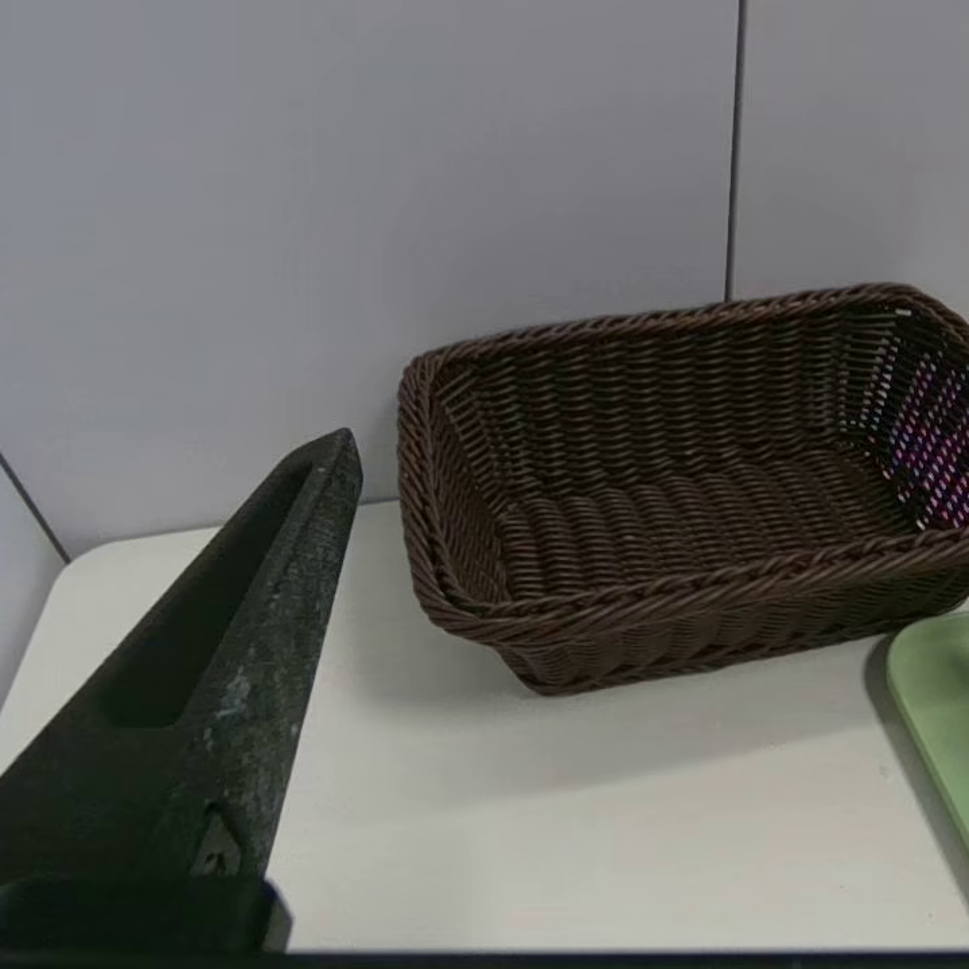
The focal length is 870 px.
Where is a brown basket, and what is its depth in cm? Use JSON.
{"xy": [695, 471], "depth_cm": 51.9}
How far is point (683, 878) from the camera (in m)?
0.350
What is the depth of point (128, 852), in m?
0.062
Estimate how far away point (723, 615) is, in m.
0.379
